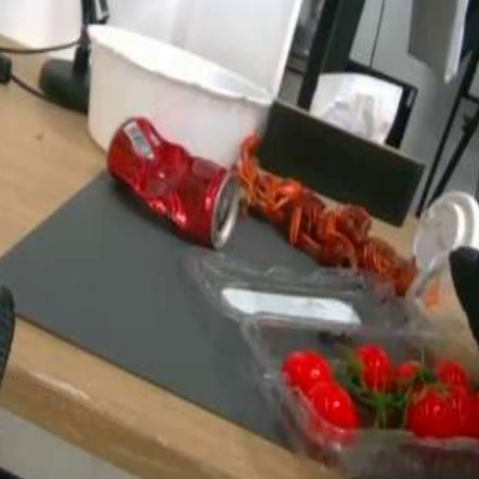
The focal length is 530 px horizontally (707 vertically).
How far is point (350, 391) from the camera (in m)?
0.329
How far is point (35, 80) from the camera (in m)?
0.742
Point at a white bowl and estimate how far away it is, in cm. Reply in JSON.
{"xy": [163, 96], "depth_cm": 52.1}
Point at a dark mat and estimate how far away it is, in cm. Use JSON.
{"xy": [120, 275], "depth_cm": 37.1}
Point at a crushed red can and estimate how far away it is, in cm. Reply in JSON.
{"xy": [175, 184], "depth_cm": 46.3}
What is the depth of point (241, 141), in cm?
56.9
